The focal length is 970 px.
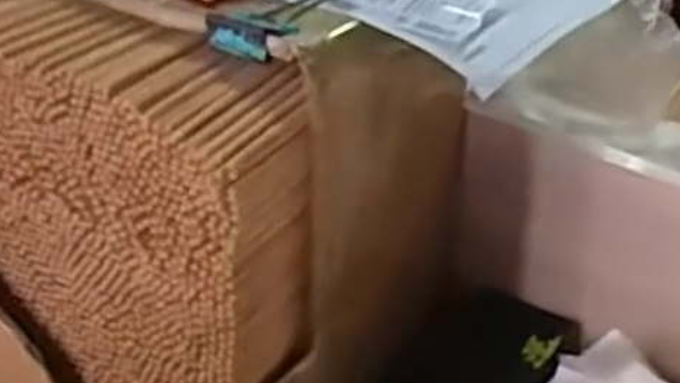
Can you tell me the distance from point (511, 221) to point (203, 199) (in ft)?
1.030

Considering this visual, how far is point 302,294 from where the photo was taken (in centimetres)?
54.8

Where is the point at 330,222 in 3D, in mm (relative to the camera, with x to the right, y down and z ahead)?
(-5, 17, 535)

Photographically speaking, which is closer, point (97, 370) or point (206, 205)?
point (206, 205)

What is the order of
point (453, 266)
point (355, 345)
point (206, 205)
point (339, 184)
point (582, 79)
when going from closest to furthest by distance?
point (206, 205) < point (339, 184) < point (355, 345) < point (453, 266) < point (582, 79)

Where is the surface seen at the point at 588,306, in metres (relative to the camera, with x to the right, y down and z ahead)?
(0.175, 0.081, 0.664)

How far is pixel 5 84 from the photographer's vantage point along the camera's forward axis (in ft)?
1.710

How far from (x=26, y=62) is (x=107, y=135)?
5.7 cm

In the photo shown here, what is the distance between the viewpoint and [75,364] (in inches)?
22.58

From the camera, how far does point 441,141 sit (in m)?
0.630

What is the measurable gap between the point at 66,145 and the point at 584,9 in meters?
0.303

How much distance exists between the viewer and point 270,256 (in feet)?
1.688

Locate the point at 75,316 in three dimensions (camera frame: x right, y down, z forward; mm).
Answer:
(-145, 70, 563)

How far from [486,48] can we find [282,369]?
209mm

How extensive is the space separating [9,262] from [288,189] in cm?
17.5

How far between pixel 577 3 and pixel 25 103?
31.3cm

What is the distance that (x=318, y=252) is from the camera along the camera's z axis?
21.10 inches

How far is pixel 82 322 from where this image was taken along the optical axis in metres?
0.564

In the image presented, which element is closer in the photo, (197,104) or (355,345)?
(197,104)

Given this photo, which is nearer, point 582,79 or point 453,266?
point 453,266

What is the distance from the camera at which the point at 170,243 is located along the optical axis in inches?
19.71

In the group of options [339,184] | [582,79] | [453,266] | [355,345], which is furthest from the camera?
[582,79]

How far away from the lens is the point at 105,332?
21.80 inches
